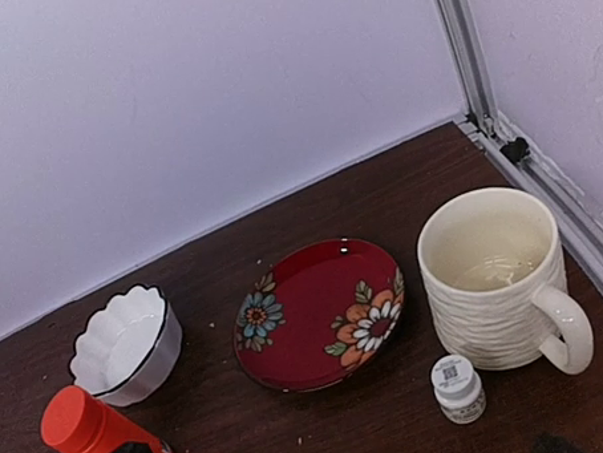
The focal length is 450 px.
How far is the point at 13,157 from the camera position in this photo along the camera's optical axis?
20.40 inches

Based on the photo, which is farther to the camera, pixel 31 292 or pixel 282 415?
pixel 31 292

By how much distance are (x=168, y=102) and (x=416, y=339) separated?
384 mm

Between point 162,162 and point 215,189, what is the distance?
0.078 meters

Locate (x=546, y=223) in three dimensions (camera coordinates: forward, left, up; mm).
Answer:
(254, -154, 2)

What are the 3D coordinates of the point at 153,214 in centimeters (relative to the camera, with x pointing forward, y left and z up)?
(58.8, 20.0, 1.6)

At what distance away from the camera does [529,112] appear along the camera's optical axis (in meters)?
0.438

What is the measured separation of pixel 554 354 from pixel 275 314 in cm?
24.3

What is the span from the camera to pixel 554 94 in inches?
14.23

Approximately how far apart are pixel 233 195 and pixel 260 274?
0.152 m

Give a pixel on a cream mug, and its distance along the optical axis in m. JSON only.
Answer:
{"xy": [496, 274], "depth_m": 0.307}

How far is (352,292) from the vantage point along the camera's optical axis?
385 mm

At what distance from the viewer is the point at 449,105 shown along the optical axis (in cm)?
54.3

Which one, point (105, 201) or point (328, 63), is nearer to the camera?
point (328, 63)

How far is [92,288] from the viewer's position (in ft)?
2.094

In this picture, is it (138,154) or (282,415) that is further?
(138,154)

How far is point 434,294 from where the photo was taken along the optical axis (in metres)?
0.262

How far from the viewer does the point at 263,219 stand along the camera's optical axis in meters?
0.545
